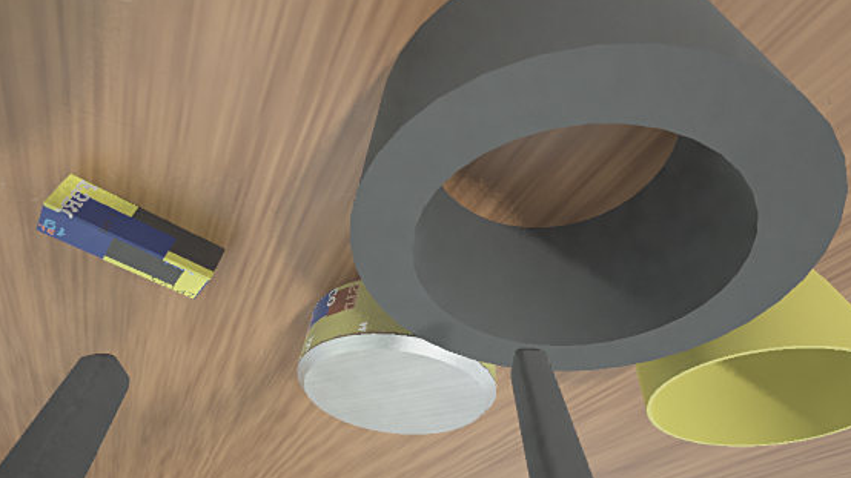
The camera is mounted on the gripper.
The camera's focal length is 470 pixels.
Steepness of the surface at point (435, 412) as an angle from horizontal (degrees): 0
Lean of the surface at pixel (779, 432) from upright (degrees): 0
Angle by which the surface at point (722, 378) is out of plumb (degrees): 8
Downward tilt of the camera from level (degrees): 43
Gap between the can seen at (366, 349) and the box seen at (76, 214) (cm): 4.5
